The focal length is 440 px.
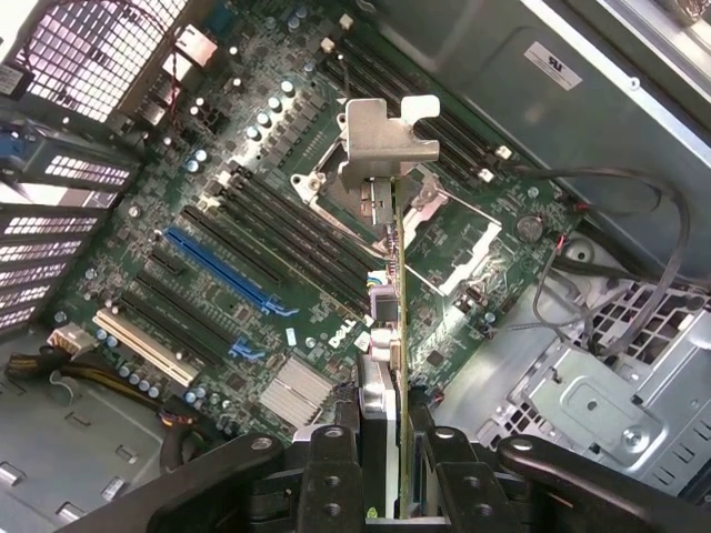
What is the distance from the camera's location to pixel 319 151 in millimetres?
322

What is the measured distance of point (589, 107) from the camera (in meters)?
0.225

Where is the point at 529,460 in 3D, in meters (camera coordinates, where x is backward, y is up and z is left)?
(-0.097, -0.042, -0.039)

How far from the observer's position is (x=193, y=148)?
0.320 m

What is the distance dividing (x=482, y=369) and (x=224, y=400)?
8.31 inches

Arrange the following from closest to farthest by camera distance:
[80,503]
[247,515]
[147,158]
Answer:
[247,515], [80,503], [147,158]

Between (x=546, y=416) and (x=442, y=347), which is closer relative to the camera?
(x=546, y=416)

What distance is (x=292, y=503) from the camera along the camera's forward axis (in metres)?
0.097

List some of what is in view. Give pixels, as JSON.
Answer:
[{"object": "bracket", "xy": [383, 140]}, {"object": "gpu", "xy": [386, 332]}]

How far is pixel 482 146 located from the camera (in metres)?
0.322

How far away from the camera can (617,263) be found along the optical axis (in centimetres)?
35.9

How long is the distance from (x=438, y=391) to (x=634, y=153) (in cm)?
21.3

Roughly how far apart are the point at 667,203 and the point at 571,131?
0.223ft

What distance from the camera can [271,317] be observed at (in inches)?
13.26

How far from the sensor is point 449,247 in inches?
13.18

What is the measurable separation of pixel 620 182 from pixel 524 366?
0.551ft

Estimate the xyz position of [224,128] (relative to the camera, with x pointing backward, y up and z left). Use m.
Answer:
(-0.319, 0.105, 0.095)

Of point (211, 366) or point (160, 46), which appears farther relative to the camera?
point (211, 366)
